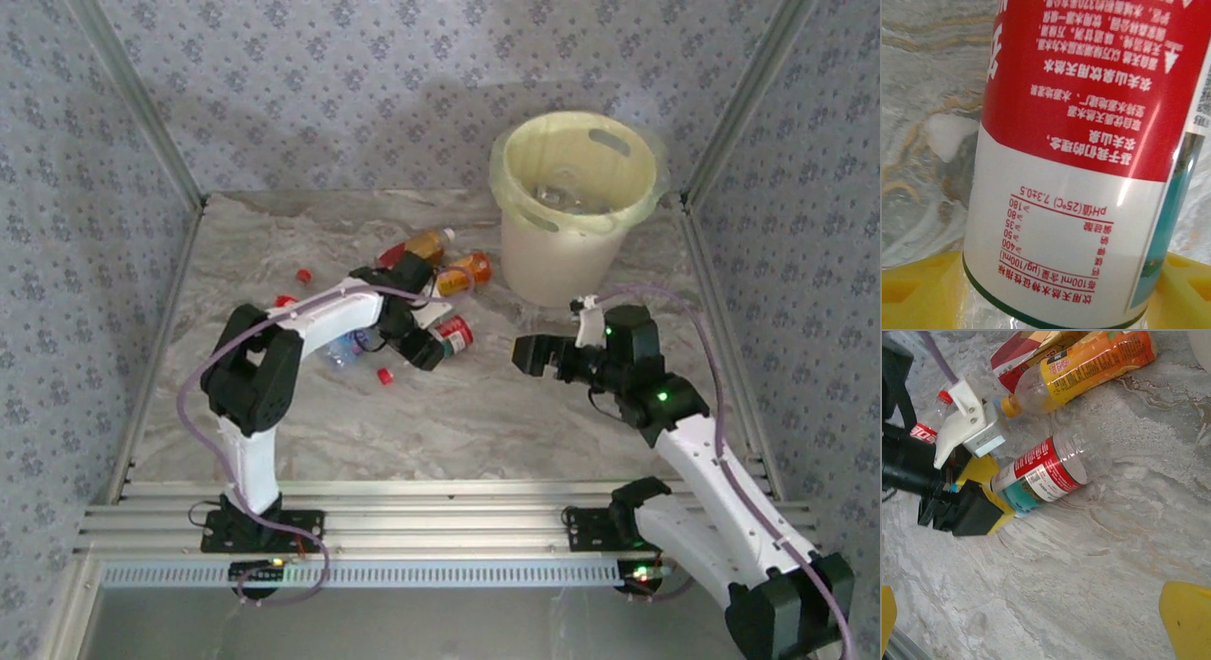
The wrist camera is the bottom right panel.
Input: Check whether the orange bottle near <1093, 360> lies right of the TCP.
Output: yes
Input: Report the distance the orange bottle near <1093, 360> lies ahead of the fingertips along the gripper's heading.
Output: 26.9 centimetres from the fingertips.
